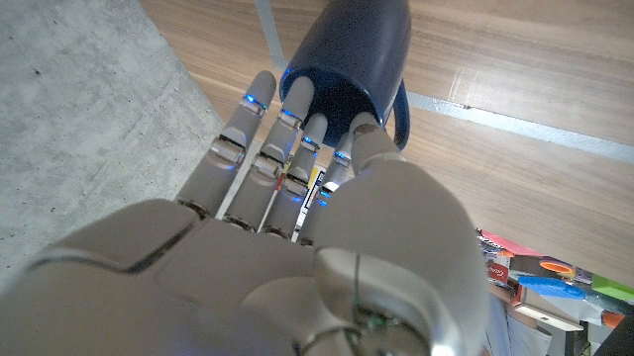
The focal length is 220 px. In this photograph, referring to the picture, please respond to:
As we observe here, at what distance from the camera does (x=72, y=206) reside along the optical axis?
331 millimetres

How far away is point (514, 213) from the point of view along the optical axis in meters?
0.34

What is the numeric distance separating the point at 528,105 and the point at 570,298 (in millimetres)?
795

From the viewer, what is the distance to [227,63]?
13.69 inches

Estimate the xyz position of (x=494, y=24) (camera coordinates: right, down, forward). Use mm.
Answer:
(134, -108, 161)

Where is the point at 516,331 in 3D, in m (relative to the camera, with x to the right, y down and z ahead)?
(0.898, 0.606, 0.968)

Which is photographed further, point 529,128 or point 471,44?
point 529,128

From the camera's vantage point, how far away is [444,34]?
0.18m

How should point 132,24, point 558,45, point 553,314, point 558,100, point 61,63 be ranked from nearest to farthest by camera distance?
point 558,45
point 558,100
point 61,63
point 132,24
point 553,314

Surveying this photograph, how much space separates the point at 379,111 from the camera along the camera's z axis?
0.14 metres

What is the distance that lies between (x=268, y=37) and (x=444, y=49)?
0.19 meters

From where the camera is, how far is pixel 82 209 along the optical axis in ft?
1.13

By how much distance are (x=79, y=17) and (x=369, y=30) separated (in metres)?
0.37

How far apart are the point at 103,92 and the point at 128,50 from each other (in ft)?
0.22

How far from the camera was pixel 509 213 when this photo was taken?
1.123 ft

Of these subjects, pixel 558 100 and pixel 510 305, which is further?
pixel 510 305

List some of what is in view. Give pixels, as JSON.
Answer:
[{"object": "lipstick", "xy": [316, 190]}]

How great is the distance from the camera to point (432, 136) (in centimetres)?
28.3
